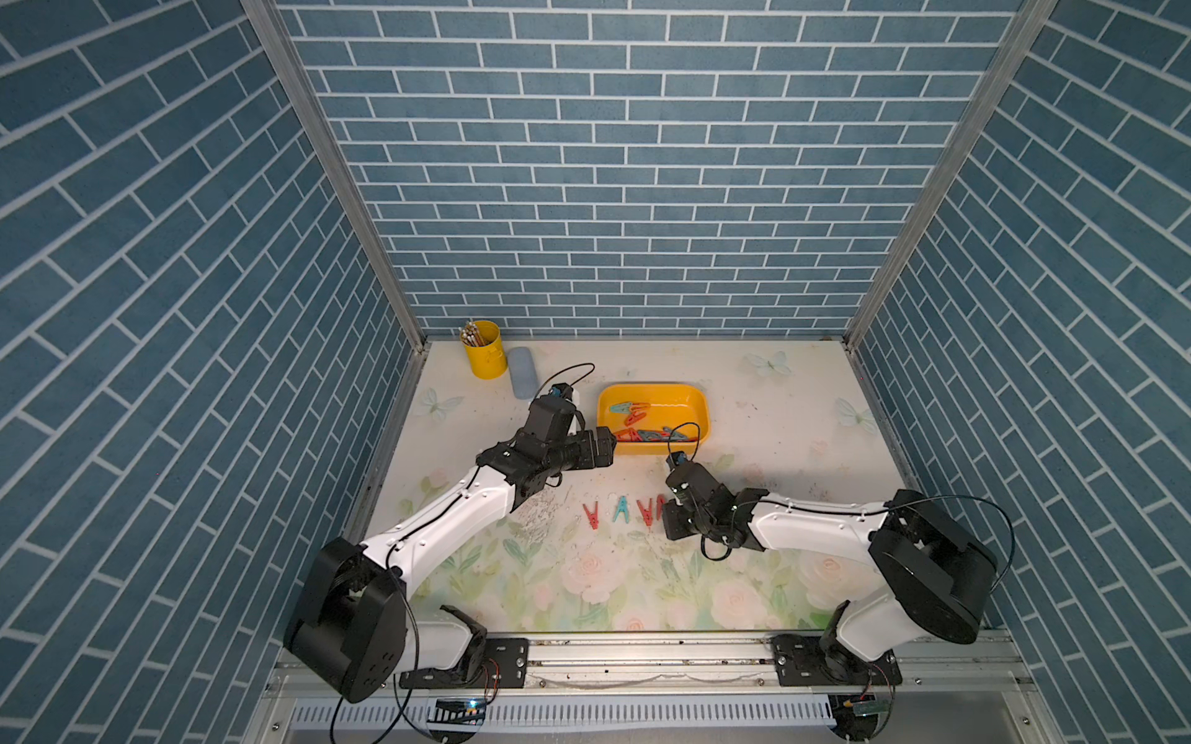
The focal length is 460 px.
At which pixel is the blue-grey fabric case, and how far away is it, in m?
(524, 374), 1.125 m
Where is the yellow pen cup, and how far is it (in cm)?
(488, 360), 107.7 cm
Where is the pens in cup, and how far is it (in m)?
(469, 335), 1.000 m
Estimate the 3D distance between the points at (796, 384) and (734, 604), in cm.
56.0
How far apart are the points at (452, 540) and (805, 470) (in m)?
0.764
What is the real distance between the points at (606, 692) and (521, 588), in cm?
22.3
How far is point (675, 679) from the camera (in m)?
0.742
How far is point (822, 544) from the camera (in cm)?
54.6
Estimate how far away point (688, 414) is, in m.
1.068
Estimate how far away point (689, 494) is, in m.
0.709
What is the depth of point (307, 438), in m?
0.831
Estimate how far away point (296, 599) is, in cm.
80.6
